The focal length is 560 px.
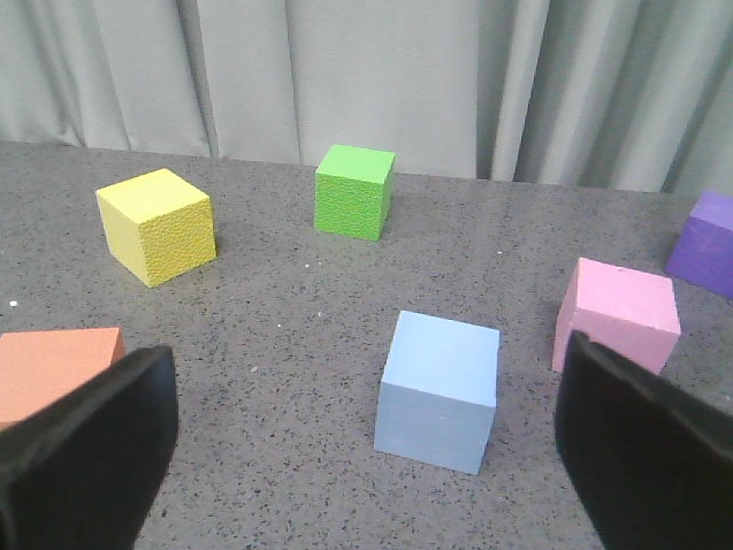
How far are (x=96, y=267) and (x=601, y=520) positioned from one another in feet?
1.473

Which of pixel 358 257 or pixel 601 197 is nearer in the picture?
pixel 358 257

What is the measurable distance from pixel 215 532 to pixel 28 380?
121 millimetres

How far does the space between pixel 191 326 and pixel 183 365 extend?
3.8 cm

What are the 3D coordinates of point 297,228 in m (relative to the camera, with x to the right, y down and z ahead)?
(-0.064, -0.043, 0.523)

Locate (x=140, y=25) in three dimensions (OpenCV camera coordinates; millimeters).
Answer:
(-214, -236, 529)

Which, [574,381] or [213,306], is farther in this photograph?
[213,306]

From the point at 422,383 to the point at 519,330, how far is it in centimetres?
15.5

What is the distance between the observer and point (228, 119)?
1.911 ft

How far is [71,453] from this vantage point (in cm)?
7.0

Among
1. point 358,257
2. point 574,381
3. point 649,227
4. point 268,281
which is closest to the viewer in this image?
point 574,381

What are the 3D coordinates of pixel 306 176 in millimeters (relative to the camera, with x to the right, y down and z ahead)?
(-64, -106, 601)

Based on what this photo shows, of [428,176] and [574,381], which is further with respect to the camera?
[428,176]

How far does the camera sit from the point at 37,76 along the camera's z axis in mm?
577

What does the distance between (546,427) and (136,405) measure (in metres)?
0.323

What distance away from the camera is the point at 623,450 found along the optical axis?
0.274ft

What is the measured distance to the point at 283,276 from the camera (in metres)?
0.465

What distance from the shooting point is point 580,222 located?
1.853 feet

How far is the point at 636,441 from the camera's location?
0.264ft

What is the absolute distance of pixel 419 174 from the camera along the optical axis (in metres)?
0.625

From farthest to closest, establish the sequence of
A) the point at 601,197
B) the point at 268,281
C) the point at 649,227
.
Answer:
1. the point at 601,197
2. the point at 649,227
3. the point at 268,281

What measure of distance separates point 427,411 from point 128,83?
0.461 meters

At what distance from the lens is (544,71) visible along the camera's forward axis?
1.916 feet
